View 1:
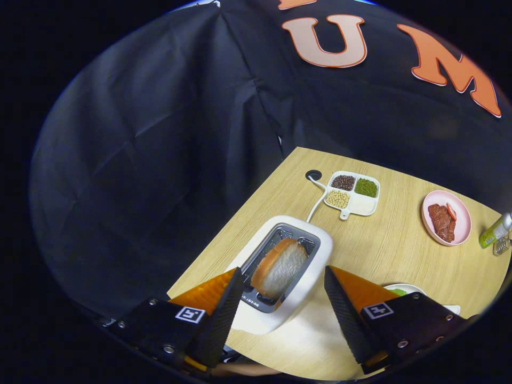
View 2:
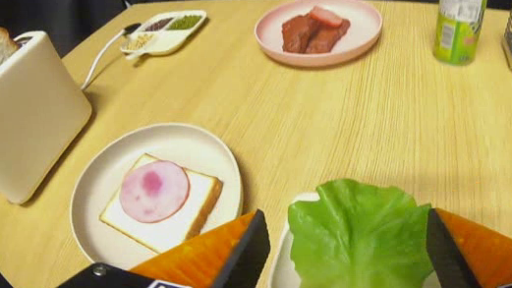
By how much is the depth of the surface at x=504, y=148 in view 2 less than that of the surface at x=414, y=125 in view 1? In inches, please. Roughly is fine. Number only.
4
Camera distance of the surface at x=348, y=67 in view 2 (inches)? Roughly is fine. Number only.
16
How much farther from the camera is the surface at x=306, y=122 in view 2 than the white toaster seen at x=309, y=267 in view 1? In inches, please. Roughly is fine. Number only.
6
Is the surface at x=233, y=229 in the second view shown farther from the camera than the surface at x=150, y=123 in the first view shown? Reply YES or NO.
NO
